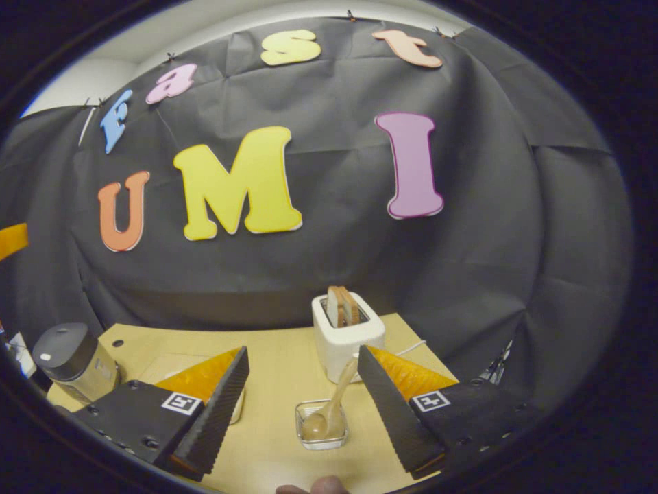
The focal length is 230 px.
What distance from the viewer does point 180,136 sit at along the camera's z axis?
507 mm

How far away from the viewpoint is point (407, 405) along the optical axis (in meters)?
0.064

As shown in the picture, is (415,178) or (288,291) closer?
(415,178)

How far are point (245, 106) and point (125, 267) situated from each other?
75.1cm

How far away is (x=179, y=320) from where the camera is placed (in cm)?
63.0

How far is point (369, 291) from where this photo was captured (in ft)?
1.993

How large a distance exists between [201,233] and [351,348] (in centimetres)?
51.1

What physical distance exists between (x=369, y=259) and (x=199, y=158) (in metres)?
0.565

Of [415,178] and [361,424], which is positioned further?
[415,178]

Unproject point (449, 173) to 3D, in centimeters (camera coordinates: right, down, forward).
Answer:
(32.5, -22.4, 51.1)

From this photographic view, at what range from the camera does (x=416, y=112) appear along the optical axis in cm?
47.3

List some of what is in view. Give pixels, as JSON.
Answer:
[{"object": "rice cooker", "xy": [72, 360]}, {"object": "small clear chopstick holder", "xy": [321, 425]}]

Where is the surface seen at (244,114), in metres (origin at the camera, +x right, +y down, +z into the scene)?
(-0.216, -0.431, 0.502)

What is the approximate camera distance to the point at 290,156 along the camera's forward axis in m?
0.514

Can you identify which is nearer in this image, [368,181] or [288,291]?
[368,181]

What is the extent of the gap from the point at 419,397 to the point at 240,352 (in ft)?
0.354

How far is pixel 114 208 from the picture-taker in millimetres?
541

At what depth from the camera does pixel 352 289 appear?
0.596 m
